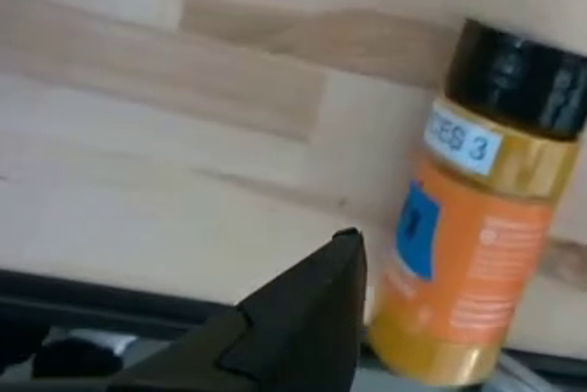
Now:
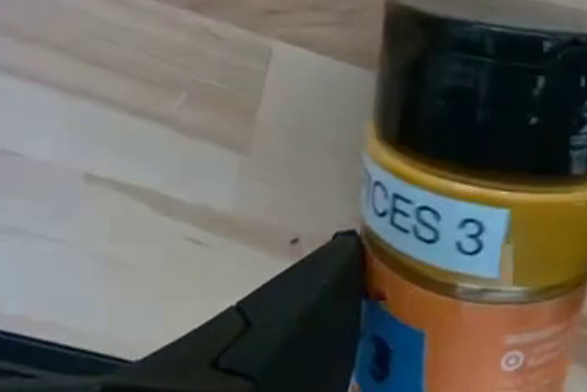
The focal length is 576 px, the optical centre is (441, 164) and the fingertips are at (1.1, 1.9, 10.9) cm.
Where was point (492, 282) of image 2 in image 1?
[485, 179]
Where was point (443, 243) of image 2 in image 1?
[463, 150]
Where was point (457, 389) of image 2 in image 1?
[450, 247]
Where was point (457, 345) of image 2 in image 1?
[457, 217]
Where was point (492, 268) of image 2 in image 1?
[487, 169]
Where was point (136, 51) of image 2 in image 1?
[232, 82]
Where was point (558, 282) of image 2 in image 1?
[532, 194]
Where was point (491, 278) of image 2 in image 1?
[485, 176]
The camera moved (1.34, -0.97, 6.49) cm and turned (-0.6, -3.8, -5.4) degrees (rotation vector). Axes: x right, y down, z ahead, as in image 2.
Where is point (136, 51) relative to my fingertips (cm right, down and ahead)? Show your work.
In image 1: (232, 82)
Lens distortion: small
Without the rotation = (232, 82) rotated by (0.6, 3.8, 5.4) degrees = (283, 60)
Shift in x = 283 - 136 = 147 px
Pixels from centre = 283 - 441 = -158 px
Depth = (focal length * move right - pixels from centre * move ahead) / shift = (576 * 1.34 - (-158) * 6.49) / 147 = (771.84 - (-1025.42)) / 147 = 1797.26 / 147 = 12.2 cm
Right of the camera = (x - centre x) * depth / focal length = (136 - 441) * 12.2 / 576 = -6.5 cm
Down from the camera = (y - centre y) * depth / focal length = (51 - 164) * 12.2 / 576 = -2.4 cm
Offset = (right, down, depth) - fingertips = (-6.5, -2.4, 12.2) - (1.1, 1.9, 10.9) = (-7.6, -4.3, 1.3) cm
Between the fingers? no
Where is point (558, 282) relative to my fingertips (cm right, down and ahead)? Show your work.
In image 1: (532, 194)
Lens distortion: small
Without the rotation = (532, 194) rotated by (0.6, 3.8, 5.4) degrees = (569, 199)
Shift in y = 199 - 282 = -83 px
Pixels from centre = 199 - 164 = 35 px
Depth = (focal length * move down - pixels from centre * move ahead) / shift = (576 * (-0.97) - 35 * 6.49) / (-83) = (-558.72 - 227.15) / (-83) = -785.87 / (-83) = 9.5 cm
Right of the camera = (x - centre x) * depth / focal length = (558 - 441) * 9.5 / 576 = 1.9 cm
Down from the camera = (y - centre y) * depth / focal length = (282 - 164) * 9.5 / 576 = 1.9 cm
Offset = (right, down, depth) - fingertips = (1.9, 1.9, 9.5) - (1.1, 1.9, 10.9) = (0.8, 0.0, -1.4) cm
Between the fingers? yes
